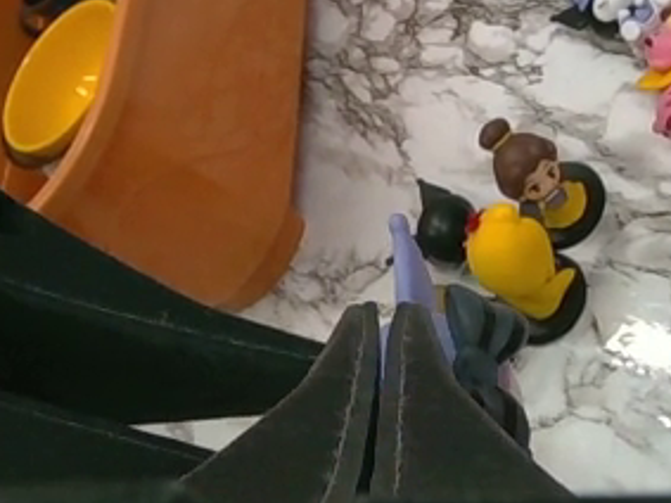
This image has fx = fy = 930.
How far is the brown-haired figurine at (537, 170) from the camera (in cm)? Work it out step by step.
Actual size ≈ 7.4 cm
Edge pixels: (491, 122), (594, 230)
Size in pixels = √((594 - 491)² + (230 - 122)²) = 149 px
Depth = focal length × actual size / size in pixels = 930 × 7.4 / 149 = 46.2 cm
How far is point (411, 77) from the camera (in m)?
0.562
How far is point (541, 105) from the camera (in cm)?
49.7
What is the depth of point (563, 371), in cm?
43.0
